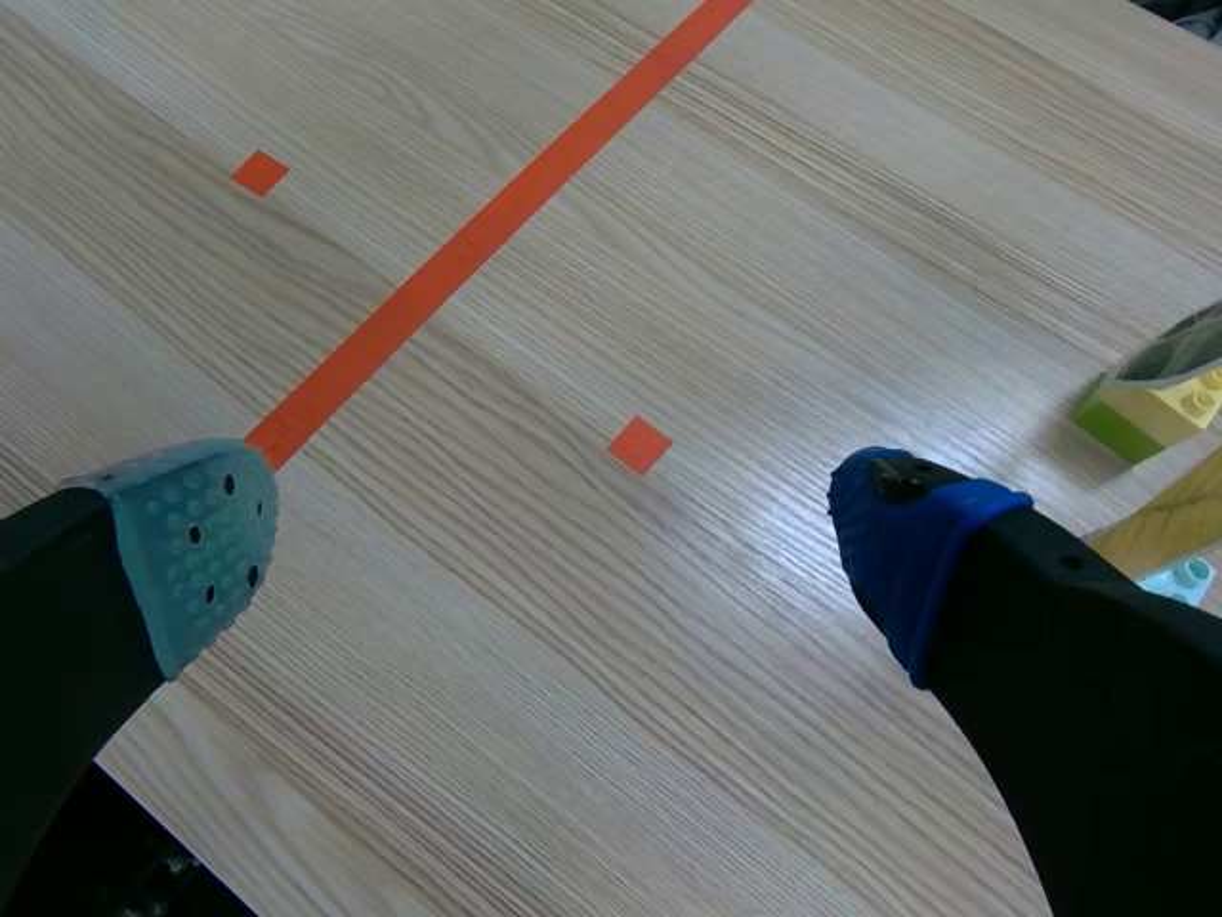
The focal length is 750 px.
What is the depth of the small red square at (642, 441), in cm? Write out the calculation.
True span ≈ 2.0 cm
Edges: (624, 464), (653, 429)
Span in pixels = √((653 − 624)² + (464 − 429)²) = 45 px
Depth = focal length × true span / span in pixels = 750 × 2.0 / 45 = 33.3 cm
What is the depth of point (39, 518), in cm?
7.7
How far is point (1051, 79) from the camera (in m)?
0.421
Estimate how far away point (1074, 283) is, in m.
0.370
